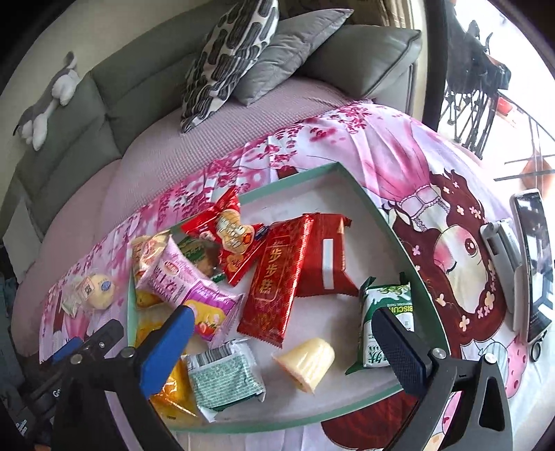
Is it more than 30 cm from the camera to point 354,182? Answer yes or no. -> no
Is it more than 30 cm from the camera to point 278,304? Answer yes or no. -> no
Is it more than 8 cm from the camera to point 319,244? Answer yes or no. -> yes
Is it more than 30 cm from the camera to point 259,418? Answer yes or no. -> no
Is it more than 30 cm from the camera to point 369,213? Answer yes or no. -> no
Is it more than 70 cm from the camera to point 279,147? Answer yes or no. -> no
